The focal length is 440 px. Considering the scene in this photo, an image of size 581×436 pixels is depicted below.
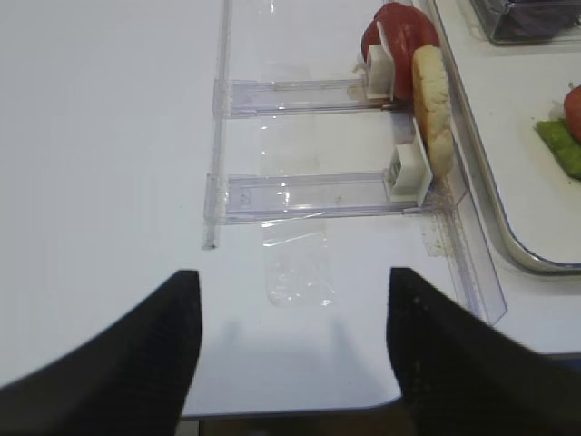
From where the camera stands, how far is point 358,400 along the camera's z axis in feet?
0.828

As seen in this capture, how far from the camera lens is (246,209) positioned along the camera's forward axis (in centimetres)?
32.2

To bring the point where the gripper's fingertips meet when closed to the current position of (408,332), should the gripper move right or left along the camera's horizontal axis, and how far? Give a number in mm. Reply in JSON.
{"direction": "right", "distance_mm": 26}

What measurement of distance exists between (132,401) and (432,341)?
0.056m

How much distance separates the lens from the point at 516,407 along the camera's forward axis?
58 millimetres

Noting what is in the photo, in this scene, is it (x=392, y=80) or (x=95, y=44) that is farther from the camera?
(x=95, y=44)

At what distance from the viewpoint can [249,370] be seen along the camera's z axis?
0.859ft

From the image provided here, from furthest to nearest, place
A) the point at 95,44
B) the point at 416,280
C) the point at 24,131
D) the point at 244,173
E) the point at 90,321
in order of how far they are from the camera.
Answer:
the point at 95,44 > the point at 24,131 > the point at 244,173 > the point at 90,321 > the point at 416,280

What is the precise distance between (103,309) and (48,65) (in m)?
0.251

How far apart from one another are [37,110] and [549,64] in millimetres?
444

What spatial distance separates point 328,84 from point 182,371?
323 mm

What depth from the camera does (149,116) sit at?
0.374 m

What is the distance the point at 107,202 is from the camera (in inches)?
12.89

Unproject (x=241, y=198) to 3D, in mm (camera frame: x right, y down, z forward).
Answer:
(-37, 1, 327)

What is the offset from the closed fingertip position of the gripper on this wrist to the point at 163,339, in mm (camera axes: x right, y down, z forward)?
(-27, 1, -31)

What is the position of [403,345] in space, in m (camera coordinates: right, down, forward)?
(0.026, 0.035, 0.106)

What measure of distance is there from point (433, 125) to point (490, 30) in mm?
199

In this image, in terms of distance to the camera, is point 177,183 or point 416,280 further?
point 177,183

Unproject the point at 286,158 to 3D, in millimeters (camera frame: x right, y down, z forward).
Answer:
(-4, -30, 347)

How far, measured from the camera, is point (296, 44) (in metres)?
0.420

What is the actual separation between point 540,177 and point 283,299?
20.9 centimetres

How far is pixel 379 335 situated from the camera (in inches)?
10.67

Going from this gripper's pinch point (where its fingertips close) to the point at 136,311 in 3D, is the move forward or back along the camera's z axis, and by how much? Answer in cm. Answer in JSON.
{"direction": "back", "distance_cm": 2.8}

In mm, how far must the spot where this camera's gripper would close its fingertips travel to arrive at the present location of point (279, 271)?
176

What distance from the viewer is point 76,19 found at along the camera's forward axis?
44.9cm

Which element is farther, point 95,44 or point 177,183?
point 95,44

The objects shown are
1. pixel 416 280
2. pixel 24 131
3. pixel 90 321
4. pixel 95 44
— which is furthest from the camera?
pixel 95 44
